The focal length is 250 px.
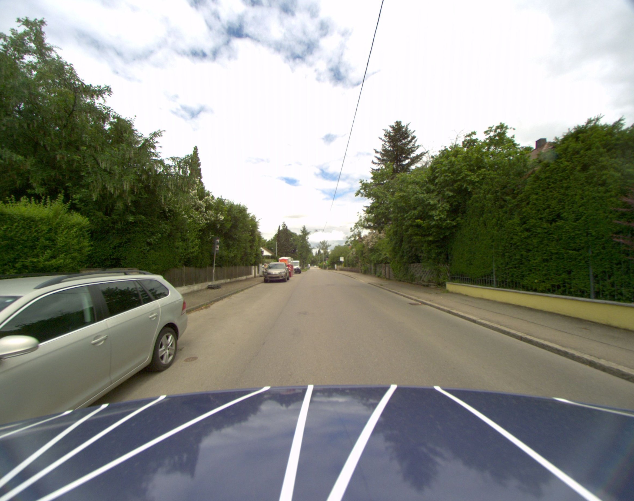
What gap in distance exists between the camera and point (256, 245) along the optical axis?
2421cm

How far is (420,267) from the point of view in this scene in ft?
44.9

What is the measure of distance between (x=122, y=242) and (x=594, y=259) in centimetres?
1242

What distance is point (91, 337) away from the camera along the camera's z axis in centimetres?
242

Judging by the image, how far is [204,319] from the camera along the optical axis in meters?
7.33

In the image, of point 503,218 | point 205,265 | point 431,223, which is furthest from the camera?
point 205,265

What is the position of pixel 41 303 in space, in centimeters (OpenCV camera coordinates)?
(-252, 49, 216)

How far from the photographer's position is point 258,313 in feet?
26.3

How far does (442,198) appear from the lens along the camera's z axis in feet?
34.6

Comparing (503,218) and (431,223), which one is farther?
(431,223)

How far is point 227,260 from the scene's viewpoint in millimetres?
16440

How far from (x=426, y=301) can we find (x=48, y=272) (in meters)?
11.1

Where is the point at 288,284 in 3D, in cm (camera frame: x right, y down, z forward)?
(-224, 260, 1867)

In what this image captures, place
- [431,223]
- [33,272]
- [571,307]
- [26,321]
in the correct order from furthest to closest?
[431,223]
[571,307]
[33,272]
[26,321]

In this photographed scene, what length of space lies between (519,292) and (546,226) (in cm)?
213

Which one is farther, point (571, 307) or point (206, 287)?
point (206, 287)

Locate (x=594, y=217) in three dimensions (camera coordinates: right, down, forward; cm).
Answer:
(583, -69, 539)

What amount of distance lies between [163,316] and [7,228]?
3.93 meters

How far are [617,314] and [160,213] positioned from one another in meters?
12.6

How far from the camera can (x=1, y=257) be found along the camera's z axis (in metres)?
4.49

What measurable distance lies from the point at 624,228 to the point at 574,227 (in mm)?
1077

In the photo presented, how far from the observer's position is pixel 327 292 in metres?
13.0

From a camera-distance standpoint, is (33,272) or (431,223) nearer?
(33,272)
